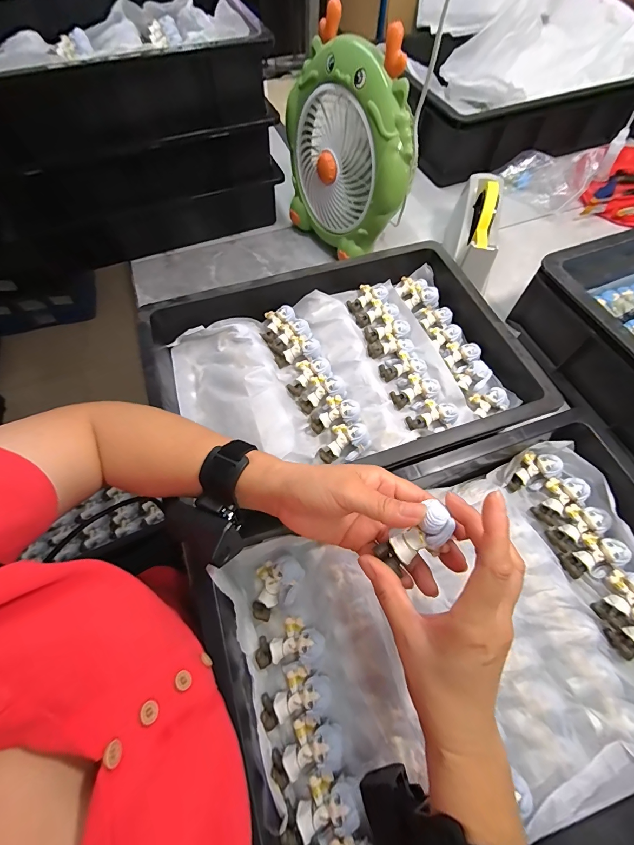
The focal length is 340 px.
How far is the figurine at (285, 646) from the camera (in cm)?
32.1
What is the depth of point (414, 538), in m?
0.24
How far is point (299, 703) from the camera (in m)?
0.29
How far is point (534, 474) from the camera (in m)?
0.39
